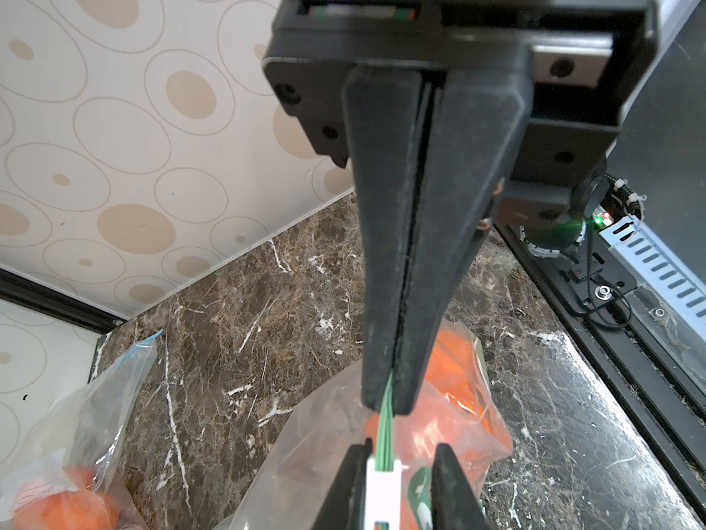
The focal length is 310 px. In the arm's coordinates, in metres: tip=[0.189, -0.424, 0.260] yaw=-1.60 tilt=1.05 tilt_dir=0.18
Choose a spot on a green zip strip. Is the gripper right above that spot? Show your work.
Green zip strip: at (385, 417)
Going straight down, the gripper lands at: (400, 457)
Offset right in the image ≈ 0.003 m
Offset up in the image ≈ 0.008 m
Image right, in the arm's axes = (cos(yaw), sin(yaw)) = (cos(-1.60), sin(-1.60)) = (-0.029, -1.000)
Image up, in the arm's axes = (-sin(yaw), cos(yaw)) = (1.000, -0.029)
Move = offset right * image right + offset up * image up = 0.003 * (-0.029, -1.000) + 0.008 * (1.000, -0.029) = (0.008, -0.003) m
New position = tip + move = (0.189, -0.424) + (0.008, -0.003) = (0.197, -0.427) m
Distance to move = sqrt(0.008^2 + (-0.003)^2) = 0.009 m
Lined up (within 0.02 m)? 0.009 < 0.02, so yes
